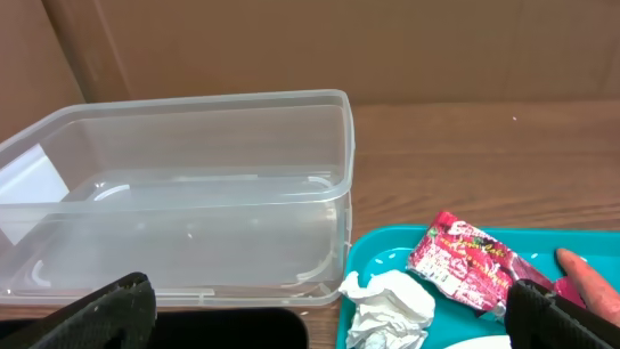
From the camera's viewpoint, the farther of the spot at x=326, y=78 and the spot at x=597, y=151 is the spot at x=326, y=78.
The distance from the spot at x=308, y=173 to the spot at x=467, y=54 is 0.324 meters.
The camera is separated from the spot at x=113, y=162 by 0.451 meters.
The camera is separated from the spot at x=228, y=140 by 0.422 meters.
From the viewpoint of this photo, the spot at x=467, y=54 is 0.546 meters away.
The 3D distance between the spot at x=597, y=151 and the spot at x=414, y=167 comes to 0.229 meters.
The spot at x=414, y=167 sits 0.443 meters from the camera.
